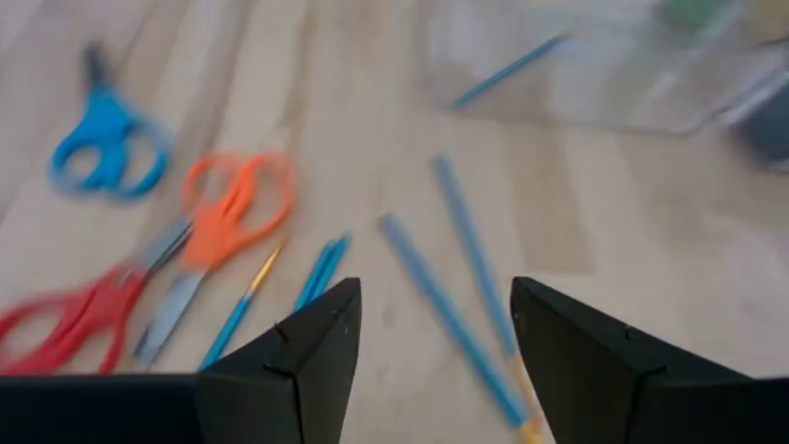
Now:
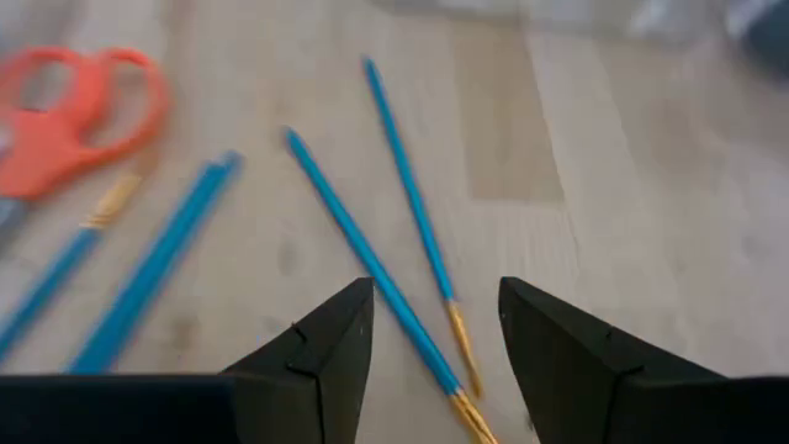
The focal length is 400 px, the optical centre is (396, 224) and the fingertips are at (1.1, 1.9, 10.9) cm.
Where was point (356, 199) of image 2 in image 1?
[439, 269]
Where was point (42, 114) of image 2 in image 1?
[212, 206]
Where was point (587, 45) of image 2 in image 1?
[609, 139]
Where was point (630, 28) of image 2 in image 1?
[643, 124]
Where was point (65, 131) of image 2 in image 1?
[228, 219]
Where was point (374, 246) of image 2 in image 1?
[455, 305]
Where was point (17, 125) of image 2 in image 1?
[195, 214]
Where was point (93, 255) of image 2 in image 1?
[247, 316]
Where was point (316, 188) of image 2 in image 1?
[408, 260]
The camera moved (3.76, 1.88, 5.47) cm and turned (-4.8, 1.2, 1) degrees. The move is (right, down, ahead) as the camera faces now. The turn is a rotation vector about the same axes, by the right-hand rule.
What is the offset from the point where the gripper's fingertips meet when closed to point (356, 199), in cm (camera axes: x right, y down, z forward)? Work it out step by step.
Same point in image 1: (439, 269)
Lens distortion: small
With the camera's turn undone = (439, 269) rotated by (4.8, -1.2, -1) degrees = (431, 235)
Parallax in x = 431 - 356 = 75 px
Pixels from centre = 431 - 396 = 35 px
Depth = (focal length * move right - pixels from centre * move ahead) / parallax = (400 * 3.76 - 35 * 5.47) / 75 = (1504 - 191.45) / 75 = 1312.55 / 75 = 17.5 cm
Right of the camera = (x - centre x) * depth / focal length = (356 - 396) * 17.5 / 400 = -1.8 cm
Down from the camera = (y - centre y) * depth / focal length = (199 - 224) * 17.5 / 400 = -1.1 cm
Offset = (right, down, depth) - fingertips = (-1.8, -1.1, 17.5) - (1.1, 1.9, 10.9) = (-2.9, -3.0, 6.6) cm
Between the fingers? no
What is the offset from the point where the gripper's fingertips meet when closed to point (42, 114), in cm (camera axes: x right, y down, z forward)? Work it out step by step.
Same point in image 1: (212, 206)
Lens distortion: small
With the camera's turn undone = (212, 206) rotated by (4.8, -1.2, -1) degrees = (200, 175)
Parallax in x = 200 - 42 = 158 px
Pixels from centre = 200 - 396 = -196 px
Depth = (focal length * move right - pixels from centre * move ahead) / parallax = (400 * 3.76 - (-196) * 5.47) / 158 = (1504 - (-1072.12)) / 158 = 2576.12 / 158 = 16.3 cm
Right of the camera ≈ -14.7 cm
Down from the camera ≈ -4.6 cm
Offset = (right, down, depth) - fingertips = (-14.7, -4.6, 16.3) - (1.1, 1.9, 10.9) = (-15.8, -6.5, 5.4) cm
Between the fingers? no
